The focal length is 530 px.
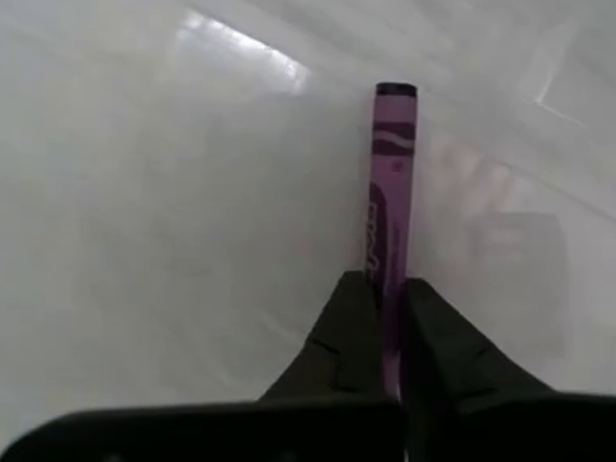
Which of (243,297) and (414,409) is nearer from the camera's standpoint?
(414,409)

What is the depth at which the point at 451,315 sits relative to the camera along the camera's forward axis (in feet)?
0.279

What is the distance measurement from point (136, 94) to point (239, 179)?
0.089ft

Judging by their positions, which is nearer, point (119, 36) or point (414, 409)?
point (414, 409)

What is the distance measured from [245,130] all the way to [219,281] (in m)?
0.032

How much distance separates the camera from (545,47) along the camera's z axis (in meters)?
0.108

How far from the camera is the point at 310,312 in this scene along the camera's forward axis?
0.381 feet

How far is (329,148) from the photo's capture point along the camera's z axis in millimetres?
111

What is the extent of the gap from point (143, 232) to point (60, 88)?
0.034 metres

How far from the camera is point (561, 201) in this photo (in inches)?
4.41

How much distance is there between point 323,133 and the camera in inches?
4.36

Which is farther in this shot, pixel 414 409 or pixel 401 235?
pixel 401 235

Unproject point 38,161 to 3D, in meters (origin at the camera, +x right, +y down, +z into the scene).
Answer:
(-0.056, -0.014, 0.112)

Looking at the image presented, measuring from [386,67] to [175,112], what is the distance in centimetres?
4.5

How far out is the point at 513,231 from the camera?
113mm

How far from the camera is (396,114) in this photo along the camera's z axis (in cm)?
10.3

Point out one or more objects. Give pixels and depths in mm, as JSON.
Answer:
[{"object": "purple crayon", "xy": [391, 179], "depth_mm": 105}]

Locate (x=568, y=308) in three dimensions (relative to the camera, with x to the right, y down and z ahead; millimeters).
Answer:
(58, 17, 115)
